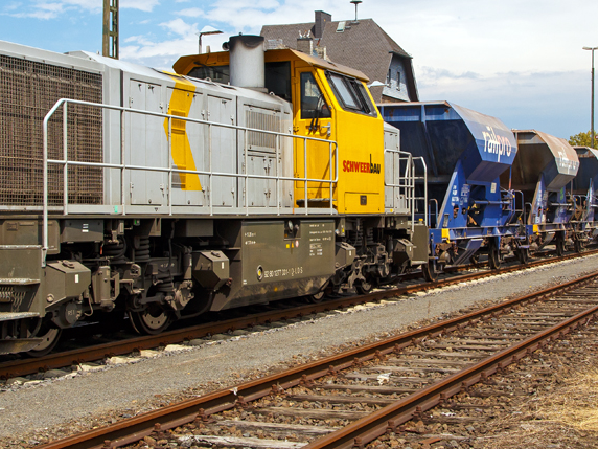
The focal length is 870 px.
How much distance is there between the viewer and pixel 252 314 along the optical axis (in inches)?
462

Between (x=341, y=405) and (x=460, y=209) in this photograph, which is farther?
(x=460, y=209)

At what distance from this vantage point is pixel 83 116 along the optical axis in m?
8.46

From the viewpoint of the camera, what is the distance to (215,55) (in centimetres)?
1167

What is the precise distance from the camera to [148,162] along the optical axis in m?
9.32

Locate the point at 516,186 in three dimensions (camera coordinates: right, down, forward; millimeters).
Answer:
(5439, -955, 21946)

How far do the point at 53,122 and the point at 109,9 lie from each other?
8.99 meters

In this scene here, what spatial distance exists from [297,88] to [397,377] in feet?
17.4

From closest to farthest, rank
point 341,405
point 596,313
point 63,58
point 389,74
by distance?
point 341,405
point 63,58
point 596,313
point 389,74

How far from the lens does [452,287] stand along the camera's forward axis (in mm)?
16176

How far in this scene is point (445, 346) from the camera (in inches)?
374

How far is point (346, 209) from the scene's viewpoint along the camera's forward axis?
12.5 meters

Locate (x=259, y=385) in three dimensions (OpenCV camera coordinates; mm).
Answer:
(-312, 1268, 7026)

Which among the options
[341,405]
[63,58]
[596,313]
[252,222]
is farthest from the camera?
[596,313]

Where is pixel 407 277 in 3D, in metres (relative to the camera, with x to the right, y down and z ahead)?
(2.13, 1.04, 17.42)

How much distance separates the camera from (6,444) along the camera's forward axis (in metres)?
5.63

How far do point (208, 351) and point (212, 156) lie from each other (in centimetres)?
239

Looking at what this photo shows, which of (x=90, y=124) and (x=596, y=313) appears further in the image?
(x=596, y=313)

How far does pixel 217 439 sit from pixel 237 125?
551 cm

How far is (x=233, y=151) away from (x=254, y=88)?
1233 mm

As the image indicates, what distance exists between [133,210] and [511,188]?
14.4 metres

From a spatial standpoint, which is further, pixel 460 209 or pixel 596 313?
pixel 460 209

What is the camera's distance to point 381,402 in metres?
6.80
